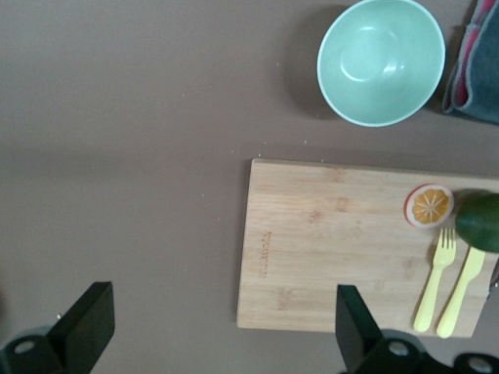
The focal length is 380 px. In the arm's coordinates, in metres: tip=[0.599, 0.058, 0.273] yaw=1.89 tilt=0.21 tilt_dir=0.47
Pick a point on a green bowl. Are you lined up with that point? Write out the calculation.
Green bowl: pixel (382, 51)
Where the gripper would land: (233, 132)
Error right in the image ≈ 0.153 m
Error up in the image ≈ 0.088 m
Image right, in the arm's axes = (cos(yaw), sin(yaw)) = (cos(1.89), sin(1.89)) = (-0.314, 0.949)
Image up, in the arm's axes = (-sin(yaw), cos(yaw)) = (-0.949, -0.314)
Move = error right × image right + error up × image up = 0.153 × (-0.314, 0.949) + 0.088 × (-0.949, -0.314) = (-0.132, 0.118) m
Goal = tip + move = (0.599, 0.058) + (-0.132, 0.118) = (0.467, 0.176) m
Length of the move = √((-0.132)² + 0.118²) = 0.177 m
Lined up (within 0.02 m)? 0.177 ≥ 0.02, so no
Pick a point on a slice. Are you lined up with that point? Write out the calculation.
Slice: pixel (430, 203)
Where the gripper would land: (233, 132)
Error right in the image ≈ 0.228 m
Error up in the image ≈ -0.084 m
Image right, in the arm's axes = (cos(yaw), sin(yaw)) = (cos(1.89), sin(1.89)) = (-0.314, 0.949)
Image up, in the arm's axes = (-sin(yaw), cos(yaw)) = (-0.949, -0.314)
Move = error right × image right + error up × image up = 0.228 × (-0.314, 0.949) + (-0.084) × (-0.949, -0.314) = (0.008, 0.243) m
Goal = tip + move = (0.599, 0.058) + (0.008, 0.243) = (0.607, 0.301) m
Length of the move = √(0.008² + 0.243²) = 0.243 m
Lined up (within 0.02 m)? 0.243 ≥ 0.02, so no
